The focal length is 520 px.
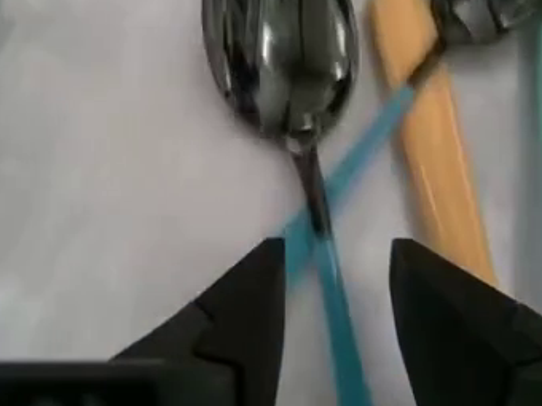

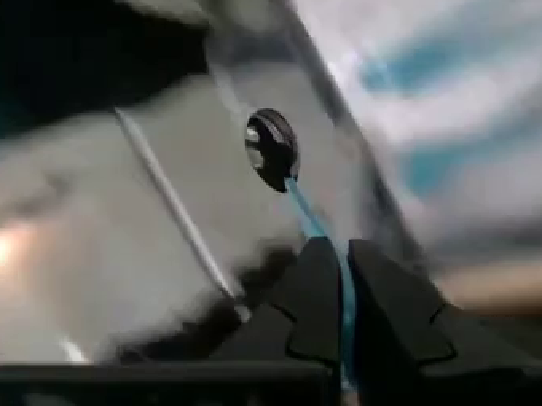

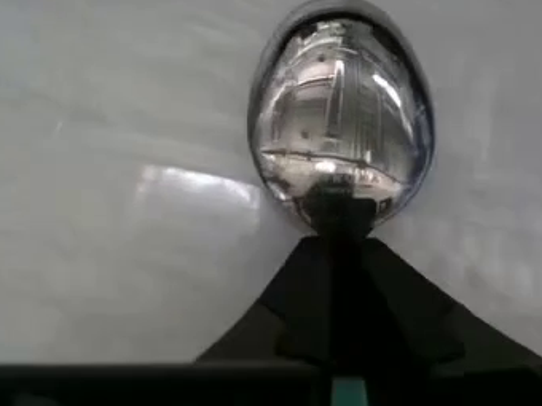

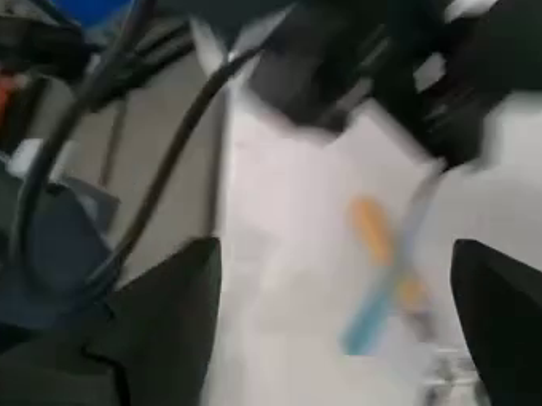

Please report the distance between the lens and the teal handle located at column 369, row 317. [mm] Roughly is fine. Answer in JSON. {"answer_mm": 333}
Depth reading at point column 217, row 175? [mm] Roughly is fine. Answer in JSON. {"answer_mm": 505}
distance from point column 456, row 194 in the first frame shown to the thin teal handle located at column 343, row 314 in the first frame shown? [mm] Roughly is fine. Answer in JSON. {"answer_mm": 41}
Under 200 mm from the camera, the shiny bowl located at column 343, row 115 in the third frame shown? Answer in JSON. {"answer": true}
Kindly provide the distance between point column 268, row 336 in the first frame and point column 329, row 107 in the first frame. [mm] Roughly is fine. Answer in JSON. {"answer_mm": 66}
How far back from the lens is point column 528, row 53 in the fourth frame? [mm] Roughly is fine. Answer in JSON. {"answer_mm": 176}
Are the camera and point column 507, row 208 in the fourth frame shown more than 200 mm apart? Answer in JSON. {"answer": true}
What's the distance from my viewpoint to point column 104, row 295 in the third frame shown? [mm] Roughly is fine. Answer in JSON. {"answer_mm": 102}
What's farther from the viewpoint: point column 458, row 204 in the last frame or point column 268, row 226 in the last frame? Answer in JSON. {"answer": "point column 268, row 226 in the last frame"}
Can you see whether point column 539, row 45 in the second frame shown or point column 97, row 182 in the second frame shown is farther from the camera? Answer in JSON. {"answer": "point column 97, row 182 in the second frame shown"}
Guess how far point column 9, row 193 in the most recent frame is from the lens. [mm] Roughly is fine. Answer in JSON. {"answer_mm": 1381}
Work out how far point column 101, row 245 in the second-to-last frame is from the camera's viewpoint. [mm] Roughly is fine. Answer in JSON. {"answer_mm": 103}
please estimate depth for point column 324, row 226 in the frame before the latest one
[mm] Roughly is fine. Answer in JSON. {"answer_mm": 96}
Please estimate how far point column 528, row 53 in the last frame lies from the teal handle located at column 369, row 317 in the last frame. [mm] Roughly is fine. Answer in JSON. {"answer_mm": 203}
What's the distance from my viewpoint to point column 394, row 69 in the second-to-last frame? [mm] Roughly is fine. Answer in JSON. {"answer_mm": 100}
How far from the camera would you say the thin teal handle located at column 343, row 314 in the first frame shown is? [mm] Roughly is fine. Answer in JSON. {"answer_mm": 125}
